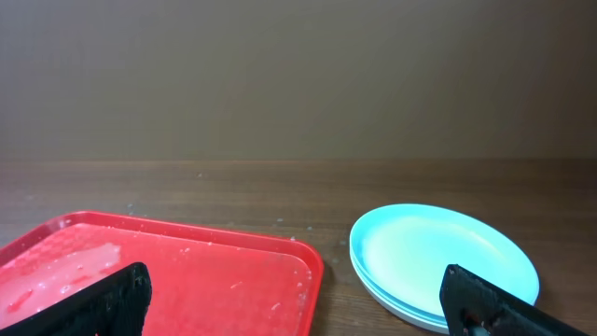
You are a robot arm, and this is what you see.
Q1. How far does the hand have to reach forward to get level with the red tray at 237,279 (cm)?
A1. 18.4 cm

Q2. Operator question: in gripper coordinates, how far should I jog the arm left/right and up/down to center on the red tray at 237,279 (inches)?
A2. left: 2.6 in, then down: 7.3 in

